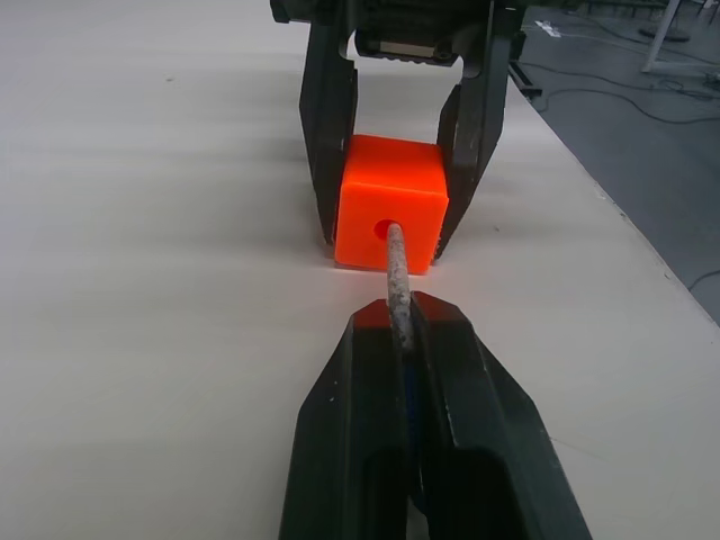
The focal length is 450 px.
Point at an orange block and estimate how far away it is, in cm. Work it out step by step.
Location: (394, 179)
Edges: (339, 197), (444, 211)
Apparent size = √((444 − 339)² + (211 − 197)²) = 106 px
Physical size ≈ 2.8 cm
Distance from the camera = focal length × physical size ÷ apparent size = 450 × 2.8 ÷ 106 = 11.9 cm
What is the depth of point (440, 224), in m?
0.12
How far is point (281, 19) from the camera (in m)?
0.14
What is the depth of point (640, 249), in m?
0.15
